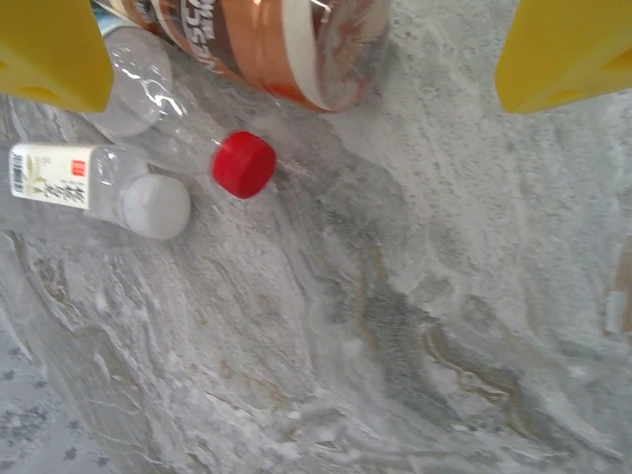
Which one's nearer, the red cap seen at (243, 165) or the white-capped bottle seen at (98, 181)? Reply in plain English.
The red cap, it seems.
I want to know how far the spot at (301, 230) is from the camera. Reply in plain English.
Close to 23.1 cm.
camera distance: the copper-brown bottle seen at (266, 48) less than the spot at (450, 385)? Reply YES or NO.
YES
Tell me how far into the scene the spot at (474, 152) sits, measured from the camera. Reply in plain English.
18.0 cm from the camera.
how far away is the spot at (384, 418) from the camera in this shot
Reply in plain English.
Around 23.6 cm.
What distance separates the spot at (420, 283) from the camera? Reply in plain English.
Approximately 20.6 cm.
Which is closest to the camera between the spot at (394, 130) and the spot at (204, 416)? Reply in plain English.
The spot at (394, 130) is nearer.
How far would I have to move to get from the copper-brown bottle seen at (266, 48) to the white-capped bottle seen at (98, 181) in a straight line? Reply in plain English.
It comes to 14.8 cm.
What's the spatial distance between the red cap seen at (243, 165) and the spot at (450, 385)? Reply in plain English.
It comes to 16.1 cm.
